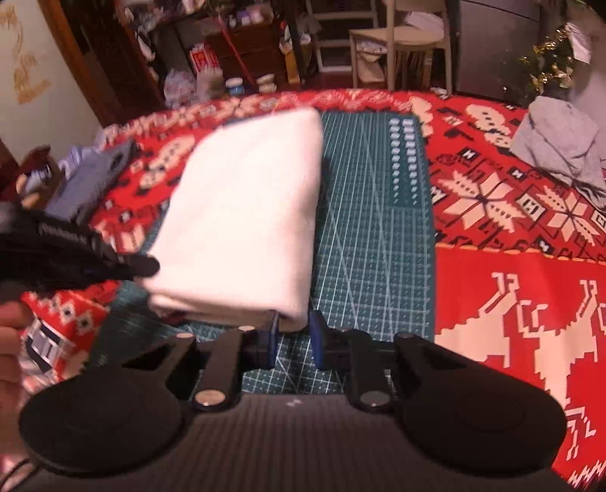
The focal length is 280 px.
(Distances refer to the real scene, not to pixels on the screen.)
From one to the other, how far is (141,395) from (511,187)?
1.154 ft

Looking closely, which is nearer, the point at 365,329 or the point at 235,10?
the point at 365,329

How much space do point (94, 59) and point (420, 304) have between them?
3423mm

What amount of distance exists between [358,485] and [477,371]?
0.164 feet

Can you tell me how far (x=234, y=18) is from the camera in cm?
142.6

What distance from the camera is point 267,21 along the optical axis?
4.561 feet

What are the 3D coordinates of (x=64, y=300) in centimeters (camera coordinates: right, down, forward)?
(-30.1, 7.0, 27.7)

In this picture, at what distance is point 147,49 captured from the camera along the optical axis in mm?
1529

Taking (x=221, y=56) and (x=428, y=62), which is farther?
(x=221, y=56)

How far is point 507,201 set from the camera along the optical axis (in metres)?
0.229

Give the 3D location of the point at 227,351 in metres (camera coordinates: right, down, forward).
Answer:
(-0.019, 0.031, 0.078)

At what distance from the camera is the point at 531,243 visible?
0.650 ft

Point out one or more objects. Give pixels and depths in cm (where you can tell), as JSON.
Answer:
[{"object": "chair", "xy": [402, 42], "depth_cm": 84.1}, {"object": "mat", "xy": [371, 246], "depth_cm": 23.8}, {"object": "crumpled grey garment", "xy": [561, 144]}]

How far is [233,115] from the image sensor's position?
0.452 m

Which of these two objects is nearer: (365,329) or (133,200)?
(365,329)

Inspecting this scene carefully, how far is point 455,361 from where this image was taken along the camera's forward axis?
0.226ft

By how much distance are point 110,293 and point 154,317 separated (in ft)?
0.276

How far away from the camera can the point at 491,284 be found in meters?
0.191
